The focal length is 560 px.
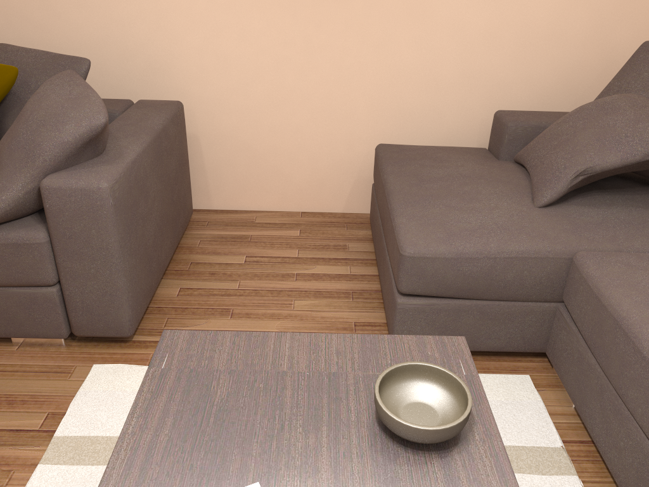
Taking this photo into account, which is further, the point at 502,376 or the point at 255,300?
the point at 255,300

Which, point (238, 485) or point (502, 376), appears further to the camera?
point (502, 376)

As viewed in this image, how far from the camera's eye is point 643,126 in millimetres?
2273

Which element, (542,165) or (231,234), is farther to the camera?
(231,234)

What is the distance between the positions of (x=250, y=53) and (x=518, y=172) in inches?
63.7

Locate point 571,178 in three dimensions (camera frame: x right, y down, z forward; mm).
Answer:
(1010, -265, 2294)

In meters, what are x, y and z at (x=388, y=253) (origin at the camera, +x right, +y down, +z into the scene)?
(0.28, 0.04, 2.48)

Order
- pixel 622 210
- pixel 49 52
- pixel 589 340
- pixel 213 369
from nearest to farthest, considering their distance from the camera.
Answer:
pixel 213 369, pixel 589 340, pixel 622 210, pixel 49 52

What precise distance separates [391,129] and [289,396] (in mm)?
2351

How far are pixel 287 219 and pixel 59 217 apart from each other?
5.43ft

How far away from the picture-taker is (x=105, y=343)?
2411 mm

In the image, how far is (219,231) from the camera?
338 cm

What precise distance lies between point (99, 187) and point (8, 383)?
86 centimetres

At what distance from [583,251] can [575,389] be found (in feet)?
1.68

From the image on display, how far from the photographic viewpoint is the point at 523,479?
1.84m

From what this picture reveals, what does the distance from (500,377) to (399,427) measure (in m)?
1.22

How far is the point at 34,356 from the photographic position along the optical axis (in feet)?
7.62

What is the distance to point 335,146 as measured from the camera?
346cm

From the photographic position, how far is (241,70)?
324 centimetres

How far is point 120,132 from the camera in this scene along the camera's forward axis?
8.39 feet

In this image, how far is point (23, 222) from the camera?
7.17 ft

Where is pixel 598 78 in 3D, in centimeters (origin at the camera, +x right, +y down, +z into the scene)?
(159, -96, 327)

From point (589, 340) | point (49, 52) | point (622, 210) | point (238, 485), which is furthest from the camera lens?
point (49, 52)
